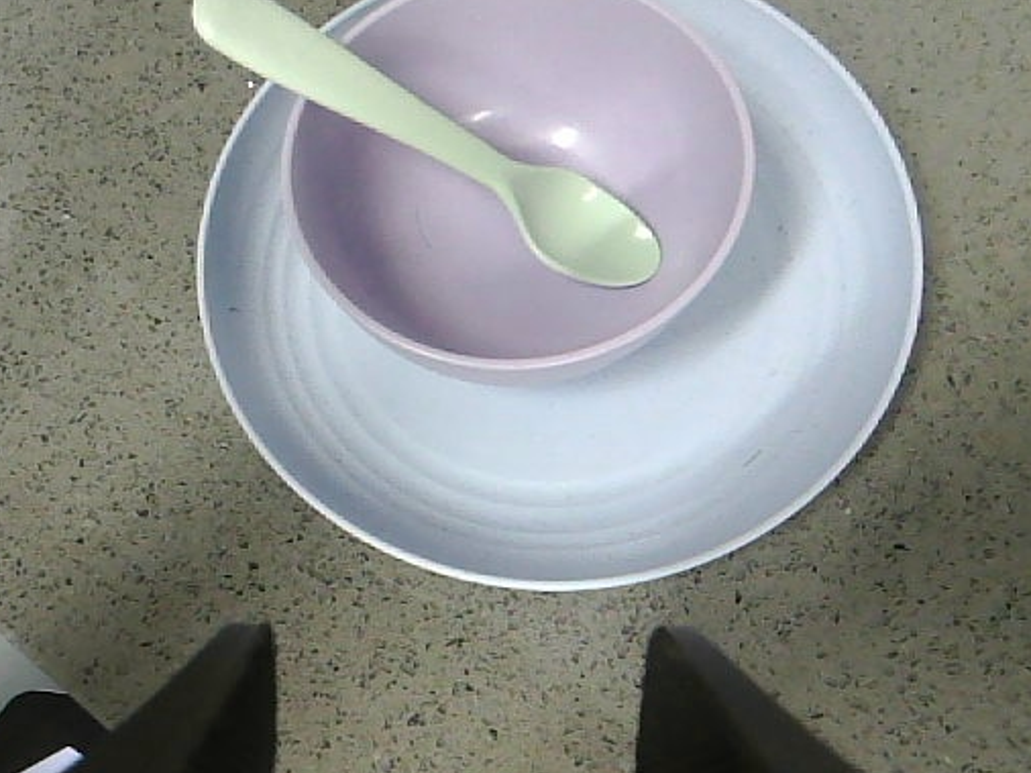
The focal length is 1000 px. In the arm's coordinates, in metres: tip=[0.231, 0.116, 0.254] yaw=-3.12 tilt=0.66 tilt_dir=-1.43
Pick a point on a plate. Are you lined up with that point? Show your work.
Plate: at (638, 470)
Where the gripper would land if lowered straight down: (504, 720)
Offset right in the picture ≈ 0.042 m
Offset up in the picture ≈ 0.075 m
Picture right, in the arm's axes = (cos(yaw), sin(yaw)) = (cos(-3.12), sin(-3.12)) = (-1.000, -0.022)
Picture up, in the arm's axes = (-sin(yaw), cos(yaw)) = (0.022, -1.000)
Move = offset right × picture right + offset up × picture up = 0.042 × (-1.000, -0.022) + 0.075 × (0.022, -1.000) = (-0.040, -0.076) m
New position = tip + move = (0.231, 0.116) + (-0.040, -0.076) = (0.191, 0.040) m
Length of the move = √((-0.040)² + (-0.076)²) = 0.086 m
Lined up (within 0.02 m)? 0.086 ≥ 0.02, so no
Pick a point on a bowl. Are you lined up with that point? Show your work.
Bowl: at (593, 82)
Where the gripper would land if lowered straight down: (504, 720)
Offset right in the picture ≈ 0.028 m
Offset up in the picture ≈ 0.200 m
Picture right, in the arm's axes = (cos(yaw), sin(yaw)) = (cos(-3.12), sin(-3.12)) = (-1.000, -0.022)
Picture up, in the arm's axes = (-sin(yaw), cos(yaw)) = (0.022, -1.000)
Move = offset right × picture right + offset up × picture up = 0.028 × (-1.000, -0.022) + 0.200 × (0.022, -1.000) = (-0.024, -0.201) m
New position = tip + move = (0.231, 0.116) + (-0.024, -0.201) = (0.207, -0.085) m
Length of the move = √((-0.024)² + (-0.201)²) = 0.202 m
Lined up (within 0.02 m)? 0.202 ≥ 0.02, so no
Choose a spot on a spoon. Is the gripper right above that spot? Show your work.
Spoon: at (579, 229)
Where the gripper would land if lowered straight down: (504, 720)
Offset right in the picture ≈ 0.023 m
Offset up in the picture ≈ 0.152 m
Picture right, in the arm's axes = (cos(yaw), sin(yaw)) = (cos(-3.12), sin(-3.12)) = (-1.000, -0.022)
Picture up, in the arm's axes = (-sin(yaw), cos(yaw)) = (0.022, -1.000)
Move = offset right × picture right + offset up × picture up = 0.023 × (-1.000, -0.022) + 0.152 × (0.022, -1.000) = (-0.020, -0.153) m
New position = tip + move = (0.231, 0.116) + (-0.020, -0.153) = (0.211, -0.037) m
Length of the move = √((-0.020)² + (-0.153)²) = 0.154 m
Lined up (within 0.02 m)? 0.154 ≥ 0.02, so no
